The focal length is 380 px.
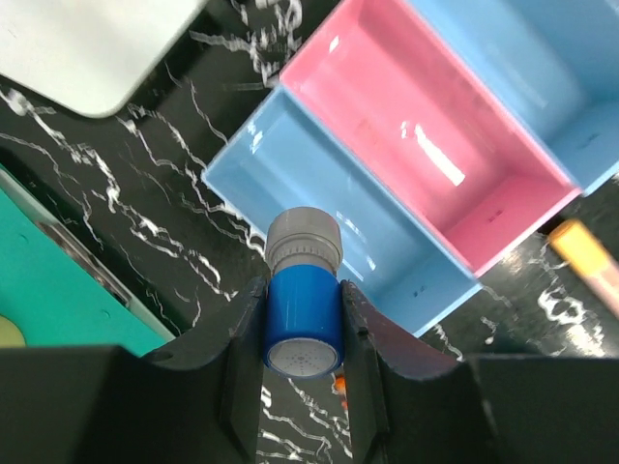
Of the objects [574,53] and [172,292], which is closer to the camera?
[574,53]

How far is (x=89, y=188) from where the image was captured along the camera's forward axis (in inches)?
12.01

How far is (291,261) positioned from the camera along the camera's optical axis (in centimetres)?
14.1

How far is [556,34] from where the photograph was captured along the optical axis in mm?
241

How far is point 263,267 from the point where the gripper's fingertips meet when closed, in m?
0.169

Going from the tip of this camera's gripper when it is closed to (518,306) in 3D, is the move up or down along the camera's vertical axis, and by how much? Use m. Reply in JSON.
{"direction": "down", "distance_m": 0.040}

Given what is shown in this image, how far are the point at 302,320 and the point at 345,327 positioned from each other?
0.015 m

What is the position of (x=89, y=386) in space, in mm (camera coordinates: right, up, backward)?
(-19, -13, -31)

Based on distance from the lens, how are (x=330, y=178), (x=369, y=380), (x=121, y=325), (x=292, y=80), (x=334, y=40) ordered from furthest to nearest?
(x=121, y=325) → (x=330, y=178) → (x=334, y=40) → (x=292, y=80) → (x=369, y=380)

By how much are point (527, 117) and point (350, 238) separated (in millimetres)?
155

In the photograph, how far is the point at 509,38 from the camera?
0.845 feet

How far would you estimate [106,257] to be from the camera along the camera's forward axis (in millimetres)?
319

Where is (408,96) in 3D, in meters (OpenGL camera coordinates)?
(0.071, 0.101, -0.271)

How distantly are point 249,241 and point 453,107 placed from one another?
0.600 ft

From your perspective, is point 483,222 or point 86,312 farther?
point 86,312

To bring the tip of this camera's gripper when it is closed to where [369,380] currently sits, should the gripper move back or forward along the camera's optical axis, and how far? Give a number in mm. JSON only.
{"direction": "back", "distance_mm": 85}

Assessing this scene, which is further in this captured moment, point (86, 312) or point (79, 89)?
point (86, 312)

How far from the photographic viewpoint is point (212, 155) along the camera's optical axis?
0.293m

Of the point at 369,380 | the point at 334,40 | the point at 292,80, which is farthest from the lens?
the point at 334,40

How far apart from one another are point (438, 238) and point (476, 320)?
0.128m

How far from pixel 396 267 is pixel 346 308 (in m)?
0.202

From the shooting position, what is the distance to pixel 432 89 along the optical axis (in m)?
0.264

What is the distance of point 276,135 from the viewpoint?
0.282m

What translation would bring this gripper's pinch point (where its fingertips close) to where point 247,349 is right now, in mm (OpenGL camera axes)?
(-11, -4, 72)

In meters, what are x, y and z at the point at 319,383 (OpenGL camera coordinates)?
(0.008, -0.133, -0.339)

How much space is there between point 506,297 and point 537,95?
0.157 metres

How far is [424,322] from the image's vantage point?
237 mm
